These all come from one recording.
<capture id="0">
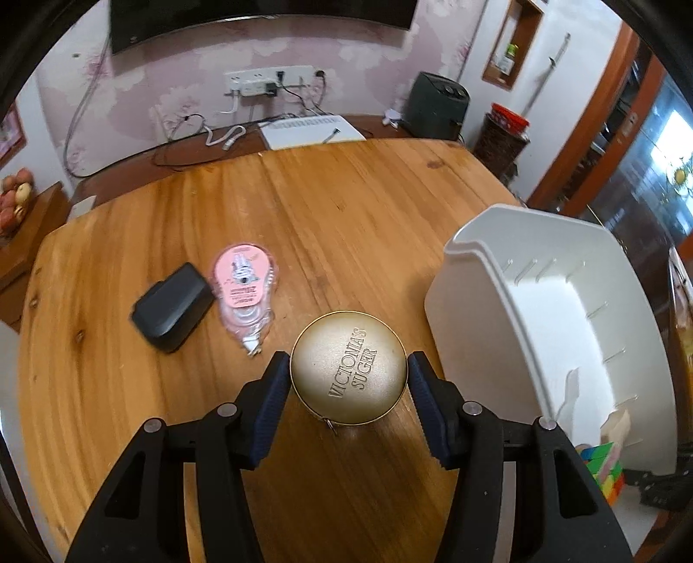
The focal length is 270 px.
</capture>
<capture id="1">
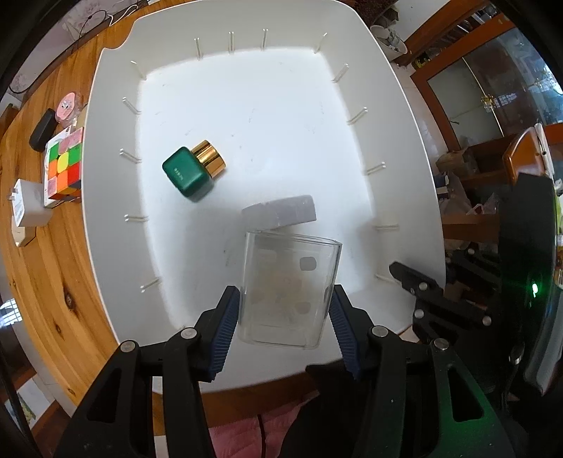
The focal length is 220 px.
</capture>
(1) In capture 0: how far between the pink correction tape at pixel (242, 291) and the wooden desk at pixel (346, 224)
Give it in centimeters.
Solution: Roughly 11.1 cm in a straight line.
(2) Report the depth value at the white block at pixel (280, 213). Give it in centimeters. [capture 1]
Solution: Maybe 20.0 cm.
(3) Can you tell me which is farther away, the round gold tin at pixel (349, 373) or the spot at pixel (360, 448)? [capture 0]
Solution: The more distant is the spot at pixel (360, 448).
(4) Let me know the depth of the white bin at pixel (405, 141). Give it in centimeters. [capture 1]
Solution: 14.7 cm.
